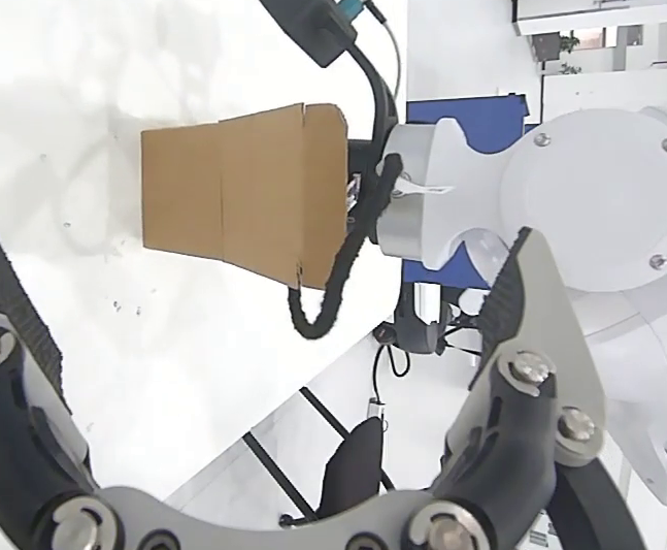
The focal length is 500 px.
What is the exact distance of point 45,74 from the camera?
23.1 cm

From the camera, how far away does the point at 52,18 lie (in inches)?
8.98

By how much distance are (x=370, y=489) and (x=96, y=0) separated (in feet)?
5.560

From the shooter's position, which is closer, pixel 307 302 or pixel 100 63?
pixel 100 63

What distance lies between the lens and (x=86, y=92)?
0.256 metres

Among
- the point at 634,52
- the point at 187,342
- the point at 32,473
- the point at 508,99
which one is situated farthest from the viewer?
the point at 634,52

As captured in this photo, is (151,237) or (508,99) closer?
(151,237)

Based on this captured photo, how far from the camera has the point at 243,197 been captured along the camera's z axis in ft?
0.860

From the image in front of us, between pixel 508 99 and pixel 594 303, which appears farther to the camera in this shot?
pixel 508 99

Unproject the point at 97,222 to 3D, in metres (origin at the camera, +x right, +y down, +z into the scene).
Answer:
(-0.142, -0.030, 0.280)

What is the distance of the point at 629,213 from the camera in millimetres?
204

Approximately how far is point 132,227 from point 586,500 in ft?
0.940

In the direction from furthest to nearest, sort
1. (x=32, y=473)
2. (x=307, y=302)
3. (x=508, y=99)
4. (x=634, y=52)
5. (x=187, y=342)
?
(x=634, y=52) > (x=508, y=99) > (x=307, y=302) > (x=187, y=342) > (x=32, y=473)

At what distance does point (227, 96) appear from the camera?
38.3 centimetres

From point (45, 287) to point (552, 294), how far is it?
248 millimetres

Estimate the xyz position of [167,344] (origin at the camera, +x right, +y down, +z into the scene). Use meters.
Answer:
(-0.121, 0.051, 0.358)

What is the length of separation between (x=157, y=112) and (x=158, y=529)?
0.302 meters

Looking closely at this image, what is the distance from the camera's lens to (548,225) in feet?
0.702

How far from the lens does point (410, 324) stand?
2.810 metres

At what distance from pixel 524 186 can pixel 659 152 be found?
5.0 cm

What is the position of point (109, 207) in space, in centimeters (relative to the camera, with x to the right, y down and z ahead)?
(-13.7, -4.0, 28.7)

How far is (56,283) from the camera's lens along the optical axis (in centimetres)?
26.0
